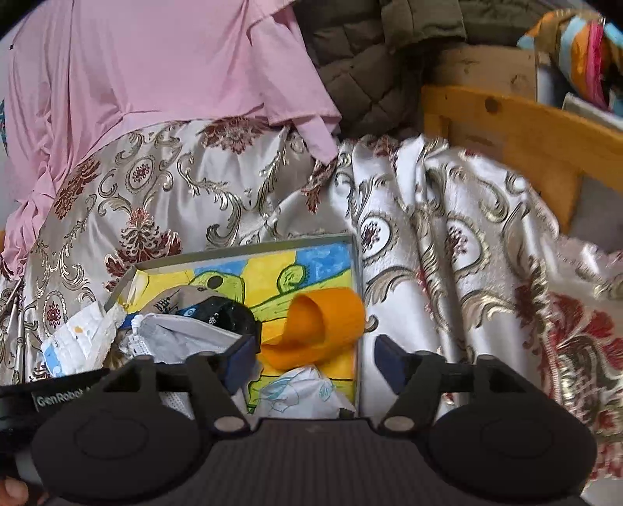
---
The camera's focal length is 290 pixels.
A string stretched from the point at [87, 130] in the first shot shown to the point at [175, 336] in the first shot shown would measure 35 inches.
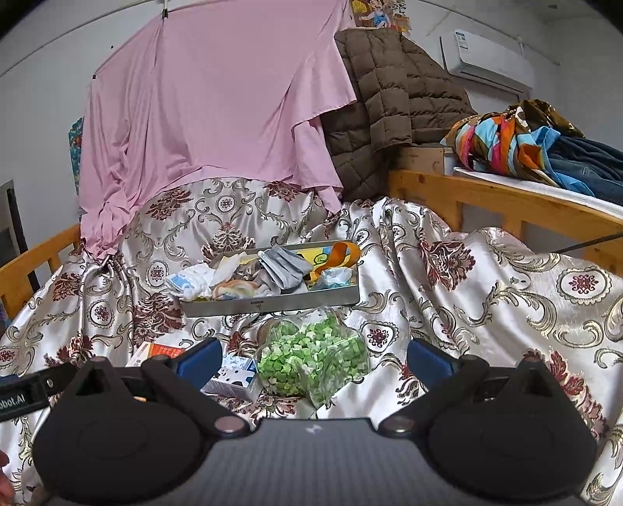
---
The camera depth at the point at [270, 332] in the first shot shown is 12 inches.
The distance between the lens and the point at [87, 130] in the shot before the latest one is 24 inches.
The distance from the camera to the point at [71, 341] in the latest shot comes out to 14 inches.
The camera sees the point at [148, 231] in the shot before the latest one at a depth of 16 inches.
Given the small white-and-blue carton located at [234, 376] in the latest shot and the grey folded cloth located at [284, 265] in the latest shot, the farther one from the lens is the grey folded cloth.
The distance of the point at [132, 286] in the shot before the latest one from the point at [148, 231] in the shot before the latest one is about 4 inches.
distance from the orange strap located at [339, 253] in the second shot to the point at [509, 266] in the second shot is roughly 13 inches
